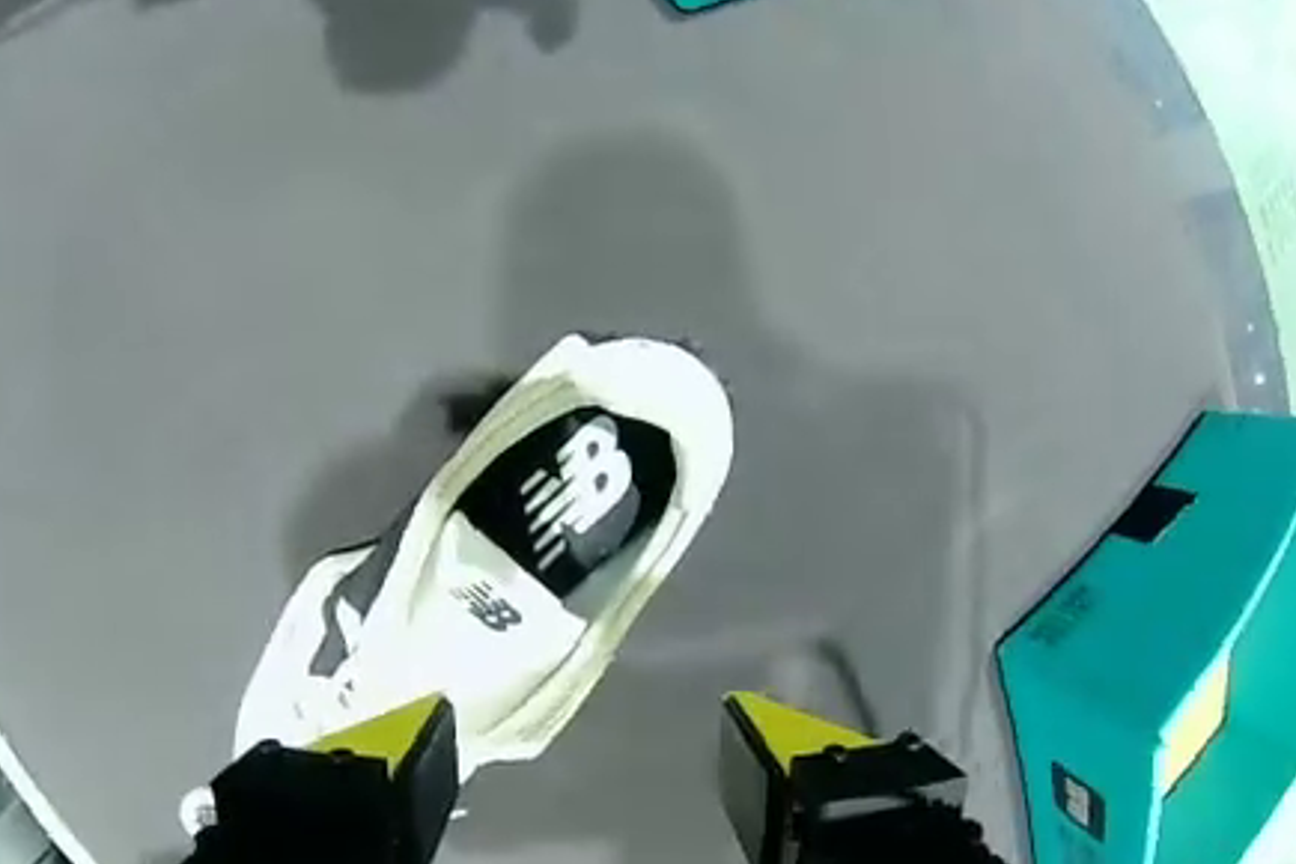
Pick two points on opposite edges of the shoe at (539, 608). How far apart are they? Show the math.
Real size ~ 8.1 cm
Edge pixels: (407, 514), (613, 661)
Apparent size = sqrt((613 - 407)**2 + (661 - 514)**2) = 253 px
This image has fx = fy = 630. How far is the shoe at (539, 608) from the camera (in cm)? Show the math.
Distance = focal length * real size / apparent size = 630 * 8.1 / 253 = 20.2 cm
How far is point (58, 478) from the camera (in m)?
0.259
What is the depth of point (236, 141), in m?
0.252
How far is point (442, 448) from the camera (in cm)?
27.9
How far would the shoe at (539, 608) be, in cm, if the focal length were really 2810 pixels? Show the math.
Distance = focal length * real size / apparent size = 2810 * 8.1 / 253 = 90.0 cm
